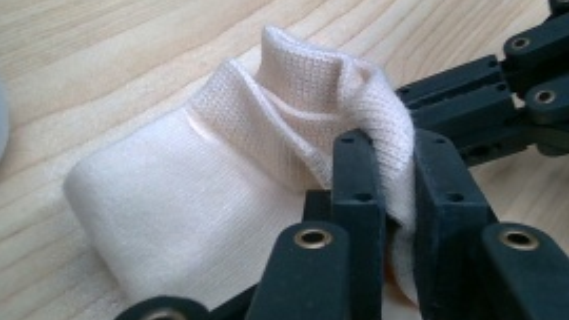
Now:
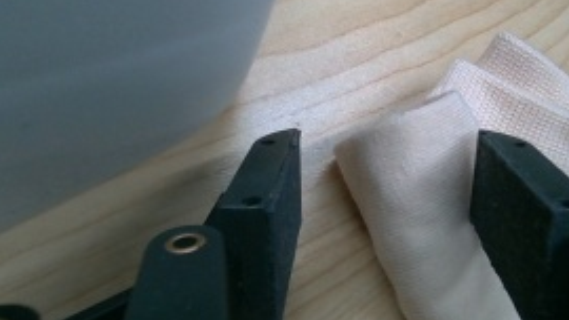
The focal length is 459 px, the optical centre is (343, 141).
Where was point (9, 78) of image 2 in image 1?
out of view
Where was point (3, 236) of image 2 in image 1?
out of view
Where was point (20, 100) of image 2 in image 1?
out of view
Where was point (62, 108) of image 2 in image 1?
out of view
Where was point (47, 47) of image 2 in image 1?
out of view
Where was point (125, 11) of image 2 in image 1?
out of view
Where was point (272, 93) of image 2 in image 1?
[54, 152]
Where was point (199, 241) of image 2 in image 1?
on the gripper
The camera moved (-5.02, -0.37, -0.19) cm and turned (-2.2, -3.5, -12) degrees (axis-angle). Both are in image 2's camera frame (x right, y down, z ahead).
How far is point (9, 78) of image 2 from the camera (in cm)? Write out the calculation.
Match in image 1: out of view, so can't triangulate
Depth by eye ~ 5.6 cm
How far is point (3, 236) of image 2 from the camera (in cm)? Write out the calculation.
Match in image 1: out of view, so can't triangulate
Depth by eye ~ 9.5 cm
